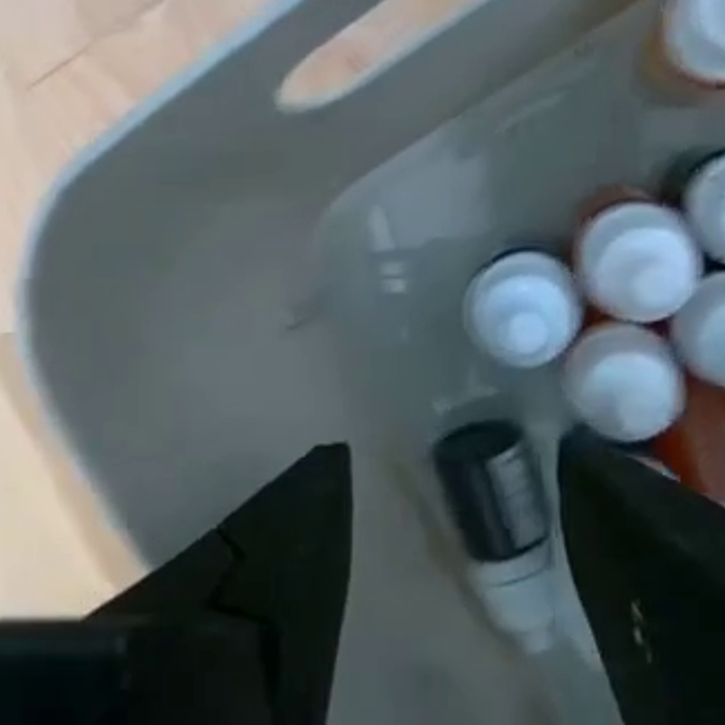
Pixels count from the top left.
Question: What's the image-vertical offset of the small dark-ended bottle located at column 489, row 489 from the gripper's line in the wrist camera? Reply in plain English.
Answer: Nudge it 1.8 cm down.

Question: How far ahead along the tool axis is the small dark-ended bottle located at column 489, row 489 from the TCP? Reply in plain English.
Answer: 1.9 cm forward.

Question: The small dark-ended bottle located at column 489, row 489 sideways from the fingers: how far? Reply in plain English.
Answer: Best guess: 1.0 cm right.

